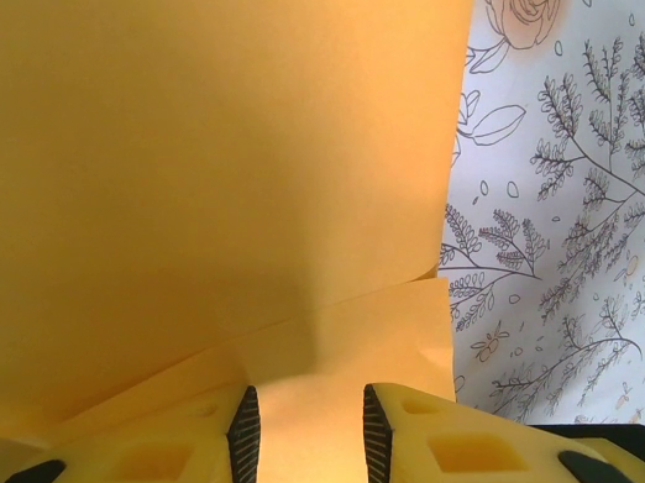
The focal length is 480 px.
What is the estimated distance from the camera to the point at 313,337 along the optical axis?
9.9 cm

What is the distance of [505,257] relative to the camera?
0.137 meters

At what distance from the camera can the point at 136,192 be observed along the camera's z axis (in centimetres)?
6.8

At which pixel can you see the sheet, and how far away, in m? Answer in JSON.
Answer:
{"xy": [187, 141], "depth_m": 0.071}

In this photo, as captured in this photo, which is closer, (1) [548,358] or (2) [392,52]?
(2) [392,52]

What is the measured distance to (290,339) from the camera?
0.096 meters

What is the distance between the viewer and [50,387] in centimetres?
6.9

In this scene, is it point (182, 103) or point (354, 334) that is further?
point (354, 334)

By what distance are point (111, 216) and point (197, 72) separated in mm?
24

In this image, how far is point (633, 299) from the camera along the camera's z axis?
0.706 feet

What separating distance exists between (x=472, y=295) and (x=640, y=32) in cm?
9.5

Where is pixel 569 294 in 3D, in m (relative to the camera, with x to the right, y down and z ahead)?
(0.086, 0.018, 0.172)

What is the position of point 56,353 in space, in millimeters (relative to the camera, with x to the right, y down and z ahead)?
(-39, 16, 68)

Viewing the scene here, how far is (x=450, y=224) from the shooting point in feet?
0.383

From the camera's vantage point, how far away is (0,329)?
0.063m

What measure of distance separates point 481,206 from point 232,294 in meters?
0.070

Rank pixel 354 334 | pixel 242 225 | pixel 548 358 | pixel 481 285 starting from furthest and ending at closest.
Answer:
pixel 548 358 > pixel 481 285 > pixel 354 334 > pixel 242 225

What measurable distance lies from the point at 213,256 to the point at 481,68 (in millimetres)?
72
